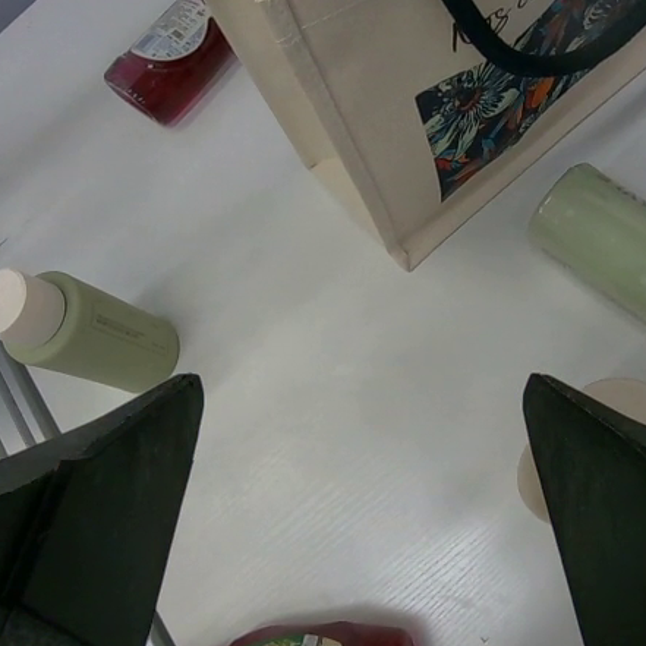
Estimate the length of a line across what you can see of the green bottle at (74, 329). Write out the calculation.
True span ≈ 6.6 cm
Edge pixels: (63, 372), (86, 284)
Apparent span = √((86 - 63)² + (372 - 284)²) = 91 px
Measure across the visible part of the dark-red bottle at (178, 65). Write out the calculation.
True span ≈ 7.8 cm
Edge pixels: (146, 32), (204, 92)
Apparent span = √((204 - 146)² + (92 - 32)²) = 83 px
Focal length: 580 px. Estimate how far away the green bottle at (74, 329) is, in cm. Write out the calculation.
Depth = focal length × true span / apparent span = 580 × 6.6 / 91 = 42.1 cm
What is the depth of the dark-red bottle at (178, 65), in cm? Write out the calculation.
Depth = focal length × true span / apparent span = 580 × 7.8 / 83 = 54.5 cm
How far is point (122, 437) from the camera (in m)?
0.10
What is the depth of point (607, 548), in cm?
10.0
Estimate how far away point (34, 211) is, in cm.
60.5
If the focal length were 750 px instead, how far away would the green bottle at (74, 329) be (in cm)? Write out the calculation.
Depth = focal length × true span / apparent span = 750 × 6.6 / 91 = 54.4 cm
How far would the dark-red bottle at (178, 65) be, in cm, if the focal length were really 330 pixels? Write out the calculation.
Depth = focal length × true span / apparent span = 330 × 7.8 / 83 = 31.0 cm
